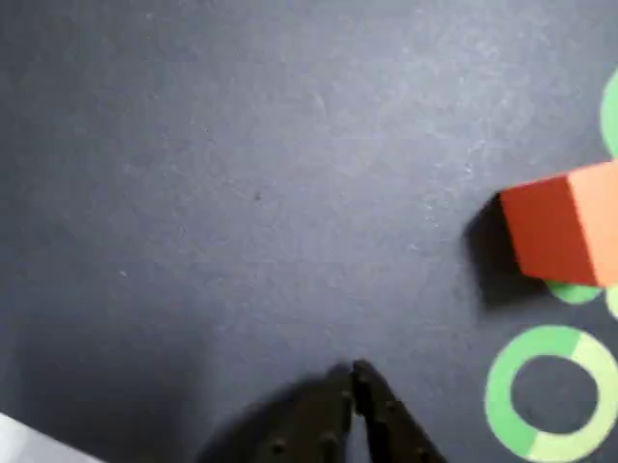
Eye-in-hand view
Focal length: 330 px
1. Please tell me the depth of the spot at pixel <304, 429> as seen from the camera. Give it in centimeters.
8.2
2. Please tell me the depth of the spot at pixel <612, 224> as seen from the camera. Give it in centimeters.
8.4
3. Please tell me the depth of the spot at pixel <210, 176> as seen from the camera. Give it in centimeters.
11.0
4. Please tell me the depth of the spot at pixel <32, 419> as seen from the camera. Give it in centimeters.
11.3
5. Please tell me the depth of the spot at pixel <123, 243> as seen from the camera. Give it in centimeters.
11.0
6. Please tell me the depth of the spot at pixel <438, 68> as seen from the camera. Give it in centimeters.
11.0
